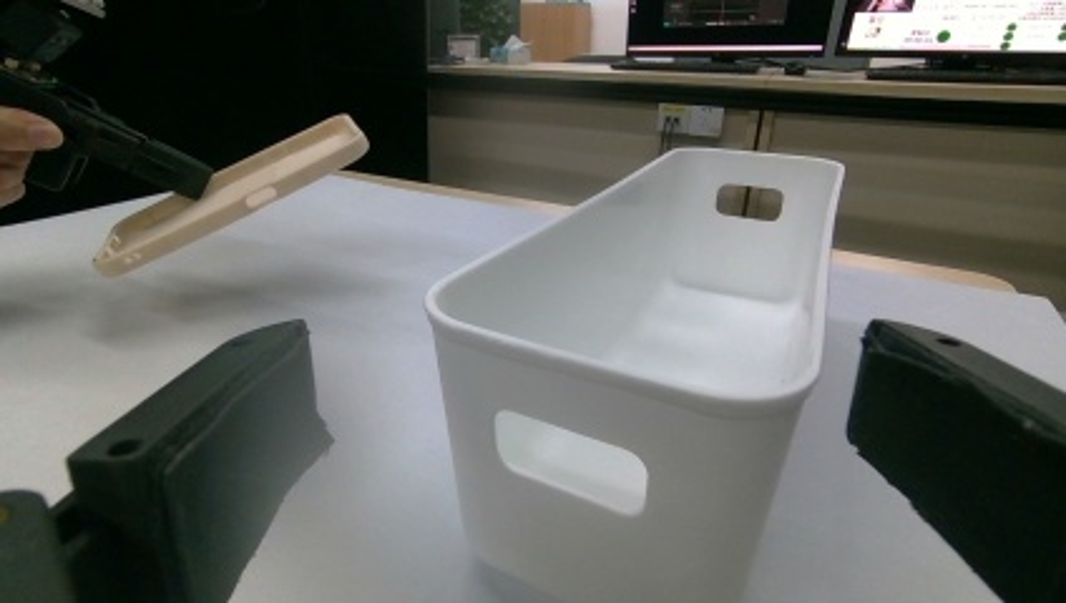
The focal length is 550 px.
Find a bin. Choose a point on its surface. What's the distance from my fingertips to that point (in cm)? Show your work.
Where the fingertips would meet: pixel (575, 332), depth: about 11.2 cm
Bin: pixel (629, 350), depth: about 30.2 cm
Ahead = object depth - fingertip depth = 30.2 - 11.2 = 19.0 cm
Right of the fingertips: about 4.5 cm
Down from the fingertips: about 2.1 cm
Total distance = sqrt(ahead^2 + right^2 + down^2) = sqrt(19.0^2 + 4.5^2 + 2.1^2) = 19.6 cm
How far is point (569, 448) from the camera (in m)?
0.234
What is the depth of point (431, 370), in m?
0.289
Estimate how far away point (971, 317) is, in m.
0.347
